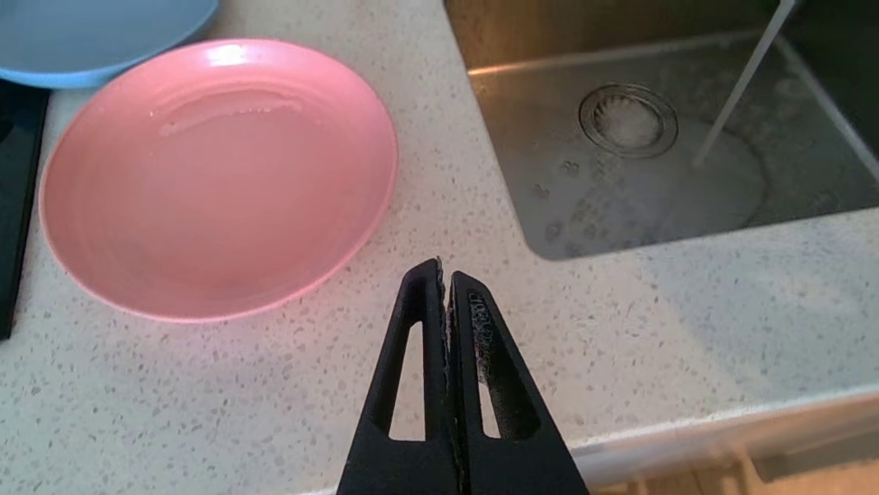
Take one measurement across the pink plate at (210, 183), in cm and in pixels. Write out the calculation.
Physical size ≈ 20.3 cm
Edges: (47, 238), (392, 123)
Size in the image = sqrt((392 - 47)^2 + (238 - 123)^2) = 364 px
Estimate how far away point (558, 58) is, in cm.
69.0
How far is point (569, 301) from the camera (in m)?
0.283
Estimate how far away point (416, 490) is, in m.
0.080
